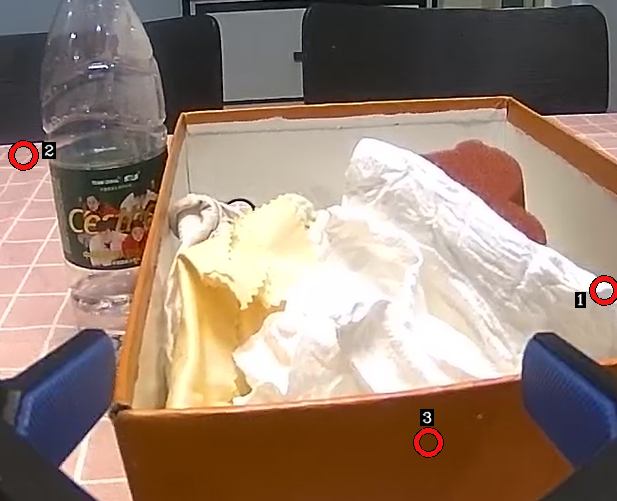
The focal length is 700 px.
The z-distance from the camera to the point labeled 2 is 75.5 cm.
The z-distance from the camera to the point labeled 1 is 20.6 cm.
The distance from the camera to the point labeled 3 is 17.2 cm.
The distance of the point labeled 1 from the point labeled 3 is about 7.8 cm.
